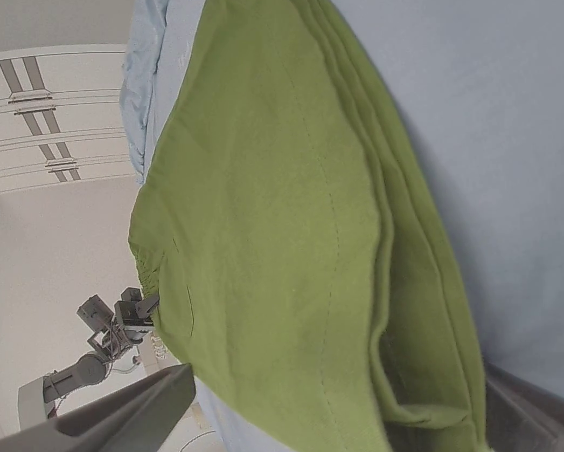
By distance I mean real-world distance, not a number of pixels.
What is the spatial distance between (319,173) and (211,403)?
60.5 centimetres

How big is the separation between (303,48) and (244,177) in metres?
0.07

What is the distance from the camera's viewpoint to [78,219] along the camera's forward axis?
2.86 metres

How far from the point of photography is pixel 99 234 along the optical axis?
2.99 metres

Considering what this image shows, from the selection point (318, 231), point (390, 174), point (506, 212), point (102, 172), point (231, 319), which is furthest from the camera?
point (102, 172)

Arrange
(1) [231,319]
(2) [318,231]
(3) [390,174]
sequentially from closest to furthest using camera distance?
(3) [390,174], (2) [318,231], (1) [231,319]

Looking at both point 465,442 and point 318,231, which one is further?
point 318,231

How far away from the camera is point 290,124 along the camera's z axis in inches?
4.24

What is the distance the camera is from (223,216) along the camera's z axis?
0.17 metres

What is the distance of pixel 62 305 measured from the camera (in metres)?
2.82

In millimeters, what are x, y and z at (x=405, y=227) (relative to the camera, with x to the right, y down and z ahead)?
(34, 0, 73)

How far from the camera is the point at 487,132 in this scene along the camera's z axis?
5.7 cm

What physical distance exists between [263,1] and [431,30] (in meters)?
0.09

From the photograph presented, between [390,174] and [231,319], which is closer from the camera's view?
[390,174]

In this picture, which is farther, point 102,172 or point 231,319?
point 102,172

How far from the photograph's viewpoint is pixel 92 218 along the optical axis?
2.91 m

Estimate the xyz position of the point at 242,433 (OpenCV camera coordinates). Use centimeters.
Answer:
(-6.3, 29.7, 34.6)

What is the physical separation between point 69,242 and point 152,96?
119.38 inches

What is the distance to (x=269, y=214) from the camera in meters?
0.13

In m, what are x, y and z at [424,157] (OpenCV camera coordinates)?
(0.041, -0.020, 0.074)

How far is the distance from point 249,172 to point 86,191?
3407 mm

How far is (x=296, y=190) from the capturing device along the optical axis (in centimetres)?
10.7

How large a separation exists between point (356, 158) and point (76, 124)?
2.01 meters
